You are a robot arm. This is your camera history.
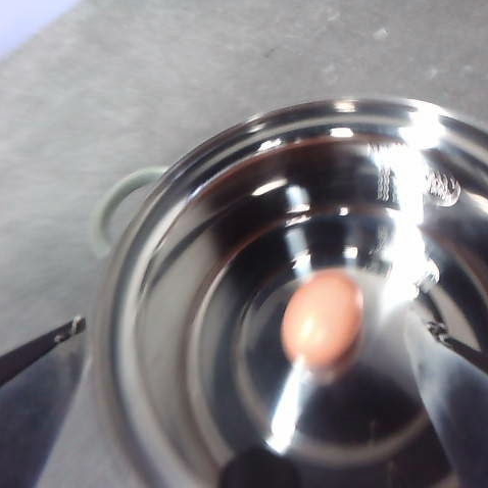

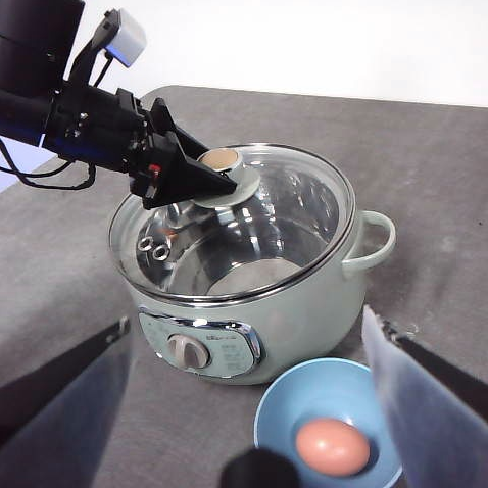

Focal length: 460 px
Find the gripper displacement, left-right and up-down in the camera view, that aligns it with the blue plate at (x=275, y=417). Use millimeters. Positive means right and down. [20, 205]
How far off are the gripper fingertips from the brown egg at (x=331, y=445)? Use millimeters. 270
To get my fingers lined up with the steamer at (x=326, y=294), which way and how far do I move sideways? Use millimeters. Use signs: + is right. 63
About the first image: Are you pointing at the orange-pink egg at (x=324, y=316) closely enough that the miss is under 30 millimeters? No.
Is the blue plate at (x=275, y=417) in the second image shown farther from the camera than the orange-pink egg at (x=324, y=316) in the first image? Yes.
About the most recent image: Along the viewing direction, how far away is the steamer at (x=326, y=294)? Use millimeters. 389
